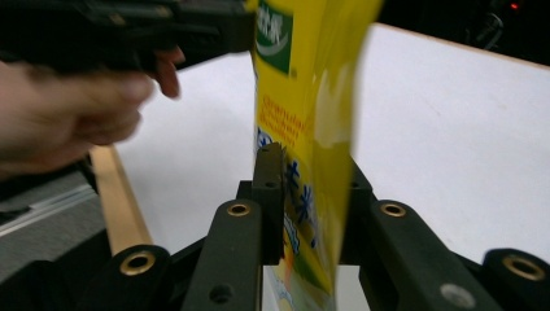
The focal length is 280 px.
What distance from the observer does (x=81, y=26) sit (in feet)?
0.414

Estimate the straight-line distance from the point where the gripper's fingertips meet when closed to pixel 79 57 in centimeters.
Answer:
11.9

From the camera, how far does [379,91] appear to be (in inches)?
14.31

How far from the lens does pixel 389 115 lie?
12.65 inches

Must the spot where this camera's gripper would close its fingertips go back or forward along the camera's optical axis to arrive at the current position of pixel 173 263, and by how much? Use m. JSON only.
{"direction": "back", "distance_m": 0.050}

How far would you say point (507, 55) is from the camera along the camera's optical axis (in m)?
1.599

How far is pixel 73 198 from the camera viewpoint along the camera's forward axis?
1.175m

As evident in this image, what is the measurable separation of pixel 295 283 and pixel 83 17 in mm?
148

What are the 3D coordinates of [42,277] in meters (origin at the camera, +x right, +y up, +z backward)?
(-0.268, -0.142, -0.323)

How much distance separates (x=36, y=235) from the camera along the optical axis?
3.460 feet

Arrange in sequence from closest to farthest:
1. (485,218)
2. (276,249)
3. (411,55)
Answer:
(276,249) → (485,218) → (411,55)

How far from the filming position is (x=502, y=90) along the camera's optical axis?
0.338m

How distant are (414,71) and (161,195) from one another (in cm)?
36.3

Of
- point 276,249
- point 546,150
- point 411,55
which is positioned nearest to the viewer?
point 276,249

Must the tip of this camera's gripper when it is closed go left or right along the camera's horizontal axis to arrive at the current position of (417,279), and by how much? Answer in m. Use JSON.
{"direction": "right", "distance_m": 0.017}

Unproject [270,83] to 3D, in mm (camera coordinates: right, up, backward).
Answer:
(-2, 29, -115)

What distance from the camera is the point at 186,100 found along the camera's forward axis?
15.64 inches

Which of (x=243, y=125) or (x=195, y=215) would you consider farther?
(x=243, y=125)

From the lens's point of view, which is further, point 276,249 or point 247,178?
point 247,178

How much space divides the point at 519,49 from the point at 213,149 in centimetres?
192.5

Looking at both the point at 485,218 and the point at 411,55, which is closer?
the point at 485,218

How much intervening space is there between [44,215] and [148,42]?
1337mm

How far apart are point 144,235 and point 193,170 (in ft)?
0.256

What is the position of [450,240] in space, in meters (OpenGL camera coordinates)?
(0.127, -0.061, -0.202)

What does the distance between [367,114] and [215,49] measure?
0.729 feet

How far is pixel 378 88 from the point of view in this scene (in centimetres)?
36.9

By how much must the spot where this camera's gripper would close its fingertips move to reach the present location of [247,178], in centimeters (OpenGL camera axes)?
(-3.5, -1.5, -15.7)
